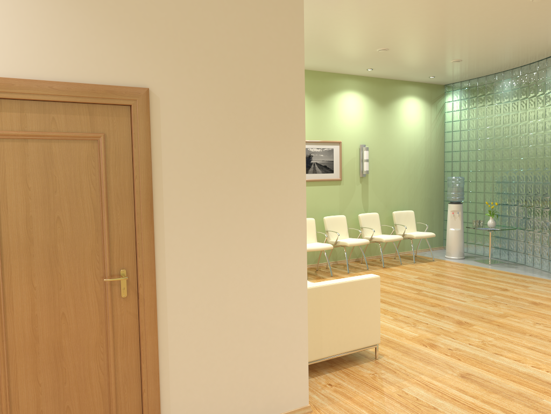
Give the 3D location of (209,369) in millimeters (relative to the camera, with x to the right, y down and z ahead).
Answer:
(-404, 985, 2899)

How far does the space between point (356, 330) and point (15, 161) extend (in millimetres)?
2883

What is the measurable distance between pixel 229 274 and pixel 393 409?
5.00 ft

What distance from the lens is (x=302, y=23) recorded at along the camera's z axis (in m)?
3.10

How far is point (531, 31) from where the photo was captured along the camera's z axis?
19.6 ft

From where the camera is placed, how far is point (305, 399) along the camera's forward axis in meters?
3.27

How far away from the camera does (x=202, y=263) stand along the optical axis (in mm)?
2840

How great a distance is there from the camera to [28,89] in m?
2.32

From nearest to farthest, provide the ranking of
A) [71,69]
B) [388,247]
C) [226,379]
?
1. [71,69]
2. [226,379]
3. [388,247]

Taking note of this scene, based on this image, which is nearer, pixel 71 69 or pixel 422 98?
pixel 71 69

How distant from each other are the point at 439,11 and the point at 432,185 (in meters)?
4.99

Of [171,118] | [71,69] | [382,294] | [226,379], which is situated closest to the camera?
[71,69]

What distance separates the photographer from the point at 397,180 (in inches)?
361

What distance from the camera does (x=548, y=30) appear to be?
5971 mm

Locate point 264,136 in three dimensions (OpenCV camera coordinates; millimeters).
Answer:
(-69, -445, 3003)

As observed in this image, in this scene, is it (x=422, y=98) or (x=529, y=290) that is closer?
(x=529, y=290)

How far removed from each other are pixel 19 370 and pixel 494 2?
5.25m

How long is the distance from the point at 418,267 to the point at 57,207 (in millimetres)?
6786

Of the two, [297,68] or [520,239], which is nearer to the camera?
[297,68]

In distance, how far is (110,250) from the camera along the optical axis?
8.45 feet

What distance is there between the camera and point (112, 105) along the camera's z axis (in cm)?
254

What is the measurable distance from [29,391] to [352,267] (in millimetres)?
6351

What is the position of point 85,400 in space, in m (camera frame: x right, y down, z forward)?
(-1.02, 1.03, 2.55)
